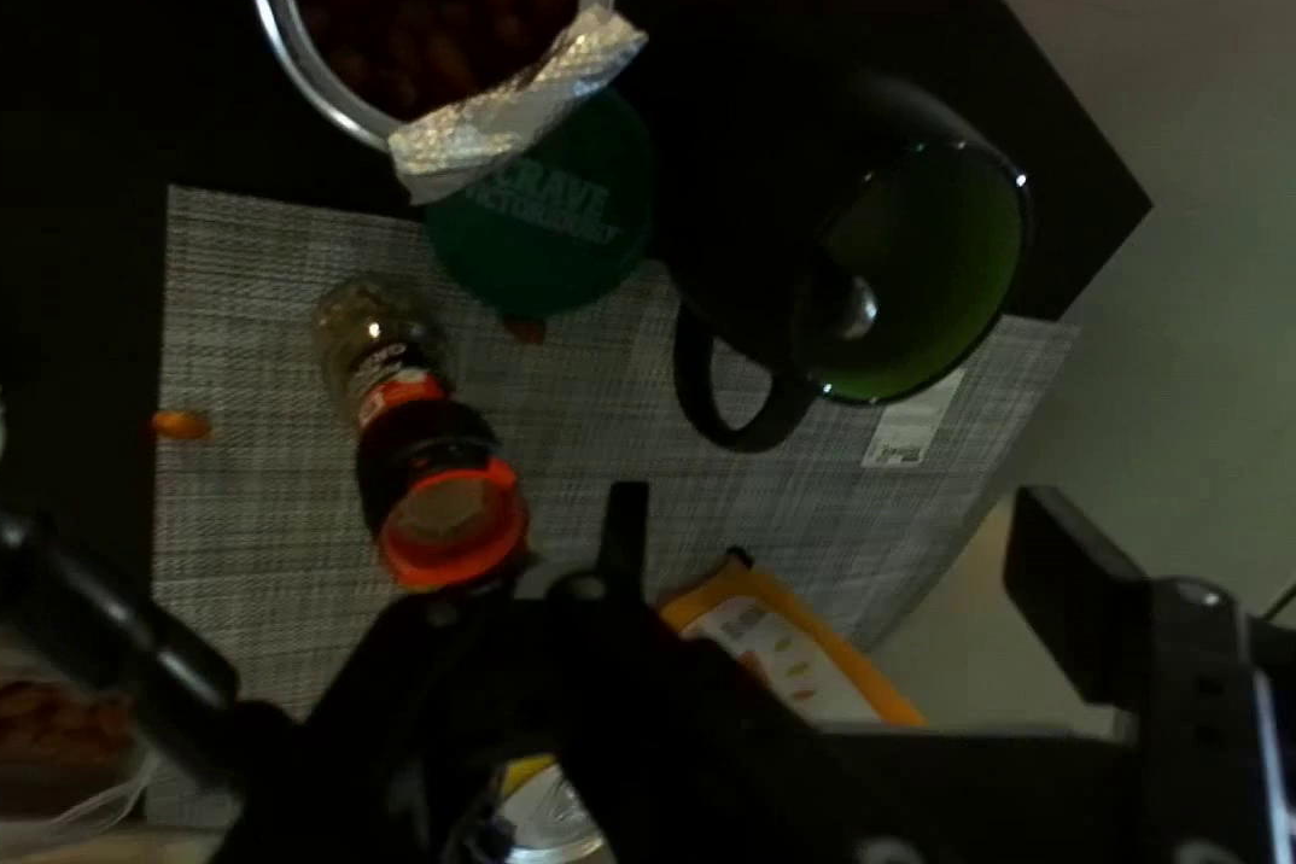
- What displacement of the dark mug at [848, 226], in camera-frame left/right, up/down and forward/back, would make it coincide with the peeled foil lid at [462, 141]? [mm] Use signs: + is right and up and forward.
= (-103, 18, -17)
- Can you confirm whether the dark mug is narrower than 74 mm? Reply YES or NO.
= NO.
